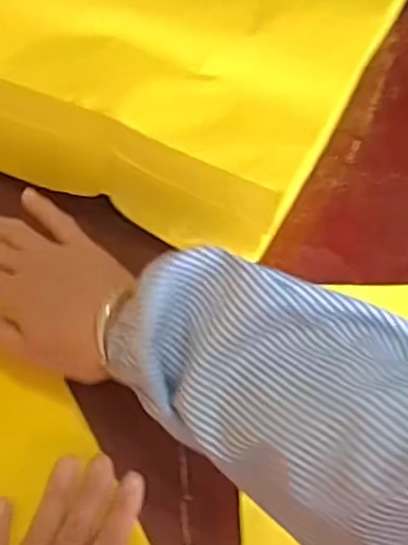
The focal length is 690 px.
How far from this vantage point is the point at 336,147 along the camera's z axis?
59.5 centimetres

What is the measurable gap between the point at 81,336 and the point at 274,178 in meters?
0.157

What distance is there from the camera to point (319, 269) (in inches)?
21.19

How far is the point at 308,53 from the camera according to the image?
48.3cm

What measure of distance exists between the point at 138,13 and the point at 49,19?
6.3 cm

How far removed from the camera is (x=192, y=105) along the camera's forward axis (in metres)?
0.467

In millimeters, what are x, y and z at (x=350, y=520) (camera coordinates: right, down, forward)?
(64, 109, 297)

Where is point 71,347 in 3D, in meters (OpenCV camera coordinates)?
(-0.080, 0.046, 0.412)

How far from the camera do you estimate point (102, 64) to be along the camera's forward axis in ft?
1.560

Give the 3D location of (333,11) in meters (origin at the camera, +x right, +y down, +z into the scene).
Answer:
(0.093, -0.187, 0.501)

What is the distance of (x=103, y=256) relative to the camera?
0.472 m

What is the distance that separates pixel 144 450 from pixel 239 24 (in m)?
0.304

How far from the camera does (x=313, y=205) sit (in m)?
0.573

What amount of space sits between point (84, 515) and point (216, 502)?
0.278 feet

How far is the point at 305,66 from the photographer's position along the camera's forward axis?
18.83 inches

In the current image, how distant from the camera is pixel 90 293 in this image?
1.404 feet
